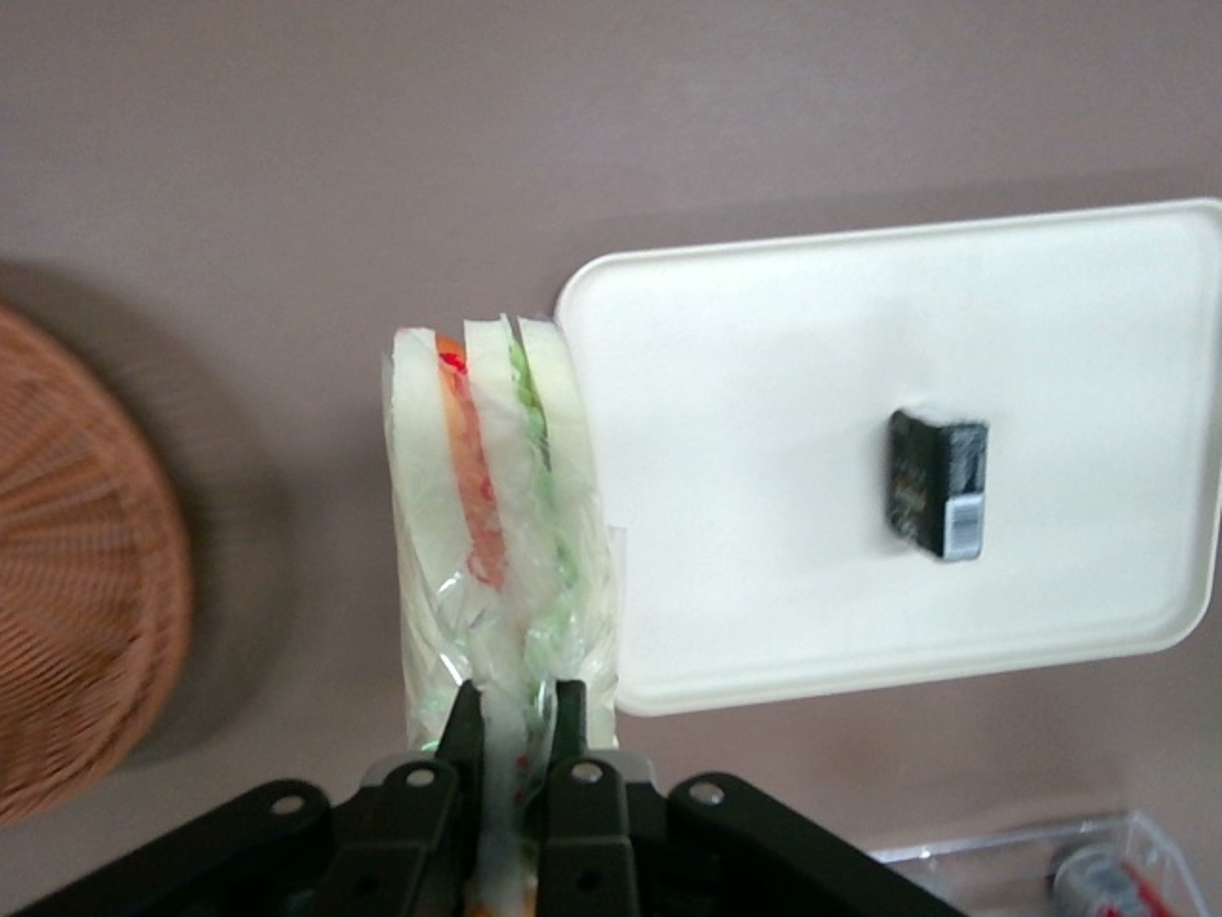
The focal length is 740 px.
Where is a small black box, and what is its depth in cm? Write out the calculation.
Position in the image: (938, 484)
Opposite edges: (931, 554), (937, 422)
Apparent size = √((937 - 931)² + (554 - 422)²) = 132 px
Real size ≈ 7.1 cm
Depth = focal length · real size / apparent size = 740 · 7.1 / 132 = 39.8 cm
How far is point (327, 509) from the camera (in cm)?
41.1
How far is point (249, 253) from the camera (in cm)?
37.5
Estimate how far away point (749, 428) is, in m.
0.414
